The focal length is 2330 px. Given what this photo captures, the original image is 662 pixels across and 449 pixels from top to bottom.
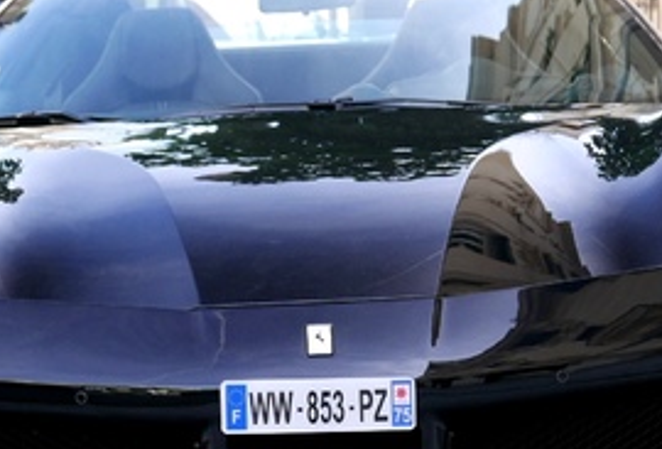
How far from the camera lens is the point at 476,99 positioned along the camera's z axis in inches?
203

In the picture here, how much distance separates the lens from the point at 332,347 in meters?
3.88

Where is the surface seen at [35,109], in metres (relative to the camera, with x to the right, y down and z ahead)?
(-0.66, -0.26, 5.20)

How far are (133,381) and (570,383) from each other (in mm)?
726

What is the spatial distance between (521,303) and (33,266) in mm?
860

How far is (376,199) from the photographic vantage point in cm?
424

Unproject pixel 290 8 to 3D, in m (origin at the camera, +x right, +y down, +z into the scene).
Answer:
(-0.10, -0.52, 5.56)

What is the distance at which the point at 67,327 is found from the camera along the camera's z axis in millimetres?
3955

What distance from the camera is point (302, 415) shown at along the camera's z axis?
3826 millimetres

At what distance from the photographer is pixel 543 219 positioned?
4164mm

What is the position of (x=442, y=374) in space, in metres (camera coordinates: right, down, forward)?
(0.18, 0.25, 3.85)

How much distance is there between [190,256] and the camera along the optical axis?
409cm

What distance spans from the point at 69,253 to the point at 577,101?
1.46 m

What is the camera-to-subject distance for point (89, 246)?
163 inches

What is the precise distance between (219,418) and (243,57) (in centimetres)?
172

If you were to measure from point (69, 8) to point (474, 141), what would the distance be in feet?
4.68

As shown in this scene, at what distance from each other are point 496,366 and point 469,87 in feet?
4.77

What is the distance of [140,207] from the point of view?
4.24m
